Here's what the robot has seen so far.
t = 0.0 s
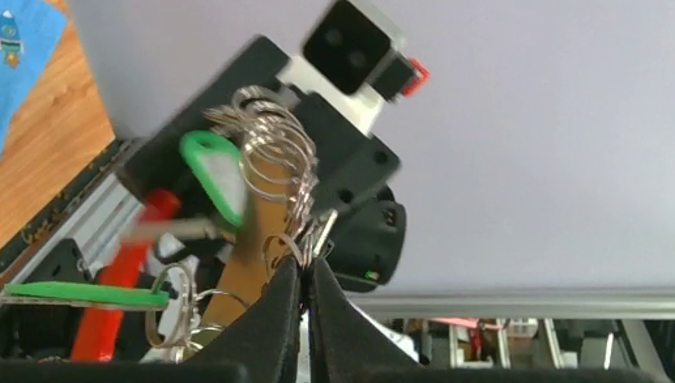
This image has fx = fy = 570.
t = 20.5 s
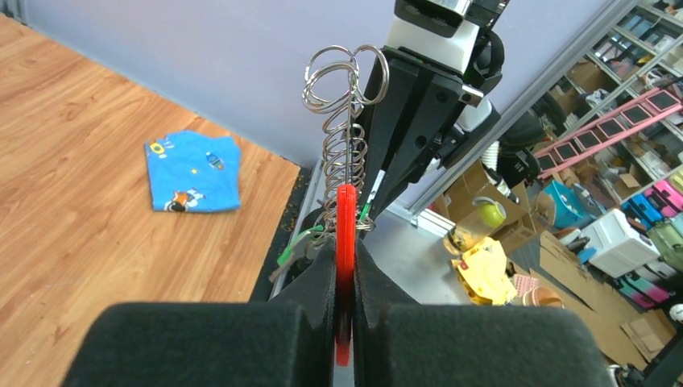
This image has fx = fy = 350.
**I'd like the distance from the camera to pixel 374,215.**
That's 24.8 centimetres.

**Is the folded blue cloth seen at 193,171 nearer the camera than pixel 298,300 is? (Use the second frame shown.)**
no

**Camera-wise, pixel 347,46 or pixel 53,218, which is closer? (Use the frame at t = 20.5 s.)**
That would be pixel 53,218.

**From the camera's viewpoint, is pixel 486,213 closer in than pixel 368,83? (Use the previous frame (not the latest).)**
no

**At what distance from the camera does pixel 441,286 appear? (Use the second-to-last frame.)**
Its depth is about 84.9 centimetres.

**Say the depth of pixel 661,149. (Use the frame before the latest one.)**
Depth: 67.9 centimetres.

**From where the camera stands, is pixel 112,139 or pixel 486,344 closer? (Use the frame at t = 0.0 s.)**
Pixel 112,139 is closer.

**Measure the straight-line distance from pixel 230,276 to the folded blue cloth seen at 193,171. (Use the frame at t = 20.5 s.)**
Looks like 22.1 centimetres.

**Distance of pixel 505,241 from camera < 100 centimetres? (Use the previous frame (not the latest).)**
yes

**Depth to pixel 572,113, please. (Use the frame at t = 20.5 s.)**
About 408.3 centimetres.

